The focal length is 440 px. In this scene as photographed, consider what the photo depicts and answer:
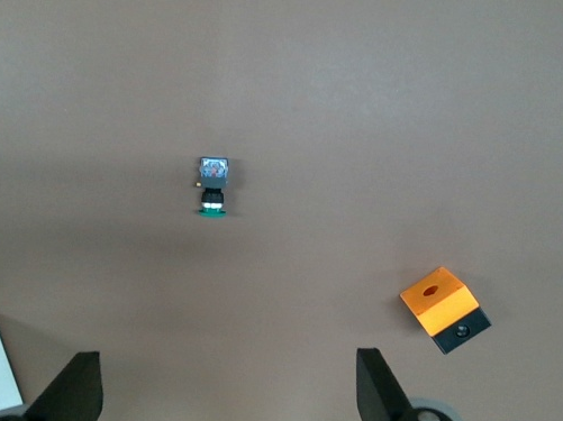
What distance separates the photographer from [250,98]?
1.851ft

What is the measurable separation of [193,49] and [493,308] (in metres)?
0.547

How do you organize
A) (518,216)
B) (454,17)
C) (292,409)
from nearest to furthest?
(454,17), (518,216), (292,409)

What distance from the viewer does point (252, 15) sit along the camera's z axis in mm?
542

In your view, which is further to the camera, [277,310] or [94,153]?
[277,310]

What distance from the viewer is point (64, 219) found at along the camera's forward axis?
0.591 meters

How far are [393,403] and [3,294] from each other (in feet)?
2.168

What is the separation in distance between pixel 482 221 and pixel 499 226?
2.4cm

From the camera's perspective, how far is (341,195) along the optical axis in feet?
1.953

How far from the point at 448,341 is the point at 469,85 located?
0.329 meters

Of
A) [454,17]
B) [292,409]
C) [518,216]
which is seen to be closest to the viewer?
[454,17]

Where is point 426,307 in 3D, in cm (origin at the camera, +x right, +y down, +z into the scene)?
(18.2, 12.2, 56.2)

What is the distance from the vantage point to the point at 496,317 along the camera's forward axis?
2.095ft

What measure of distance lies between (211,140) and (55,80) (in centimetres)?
22.1

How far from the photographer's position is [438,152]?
1.924ft

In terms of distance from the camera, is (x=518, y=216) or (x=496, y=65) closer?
(x=496, y=65)

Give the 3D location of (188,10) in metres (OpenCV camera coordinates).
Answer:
(-0.119, -0.255, 0.539)

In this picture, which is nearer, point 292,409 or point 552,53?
point 552,53

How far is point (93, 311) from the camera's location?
2.036 feet

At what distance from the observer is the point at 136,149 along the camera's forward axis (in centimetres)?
57.4

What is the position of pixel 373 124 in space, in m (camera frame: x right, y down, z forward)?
(0.121, -0.114, 0.576)

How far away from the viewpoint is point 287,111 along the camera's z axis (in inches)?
22.41

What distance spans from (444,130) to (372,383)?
513 mm
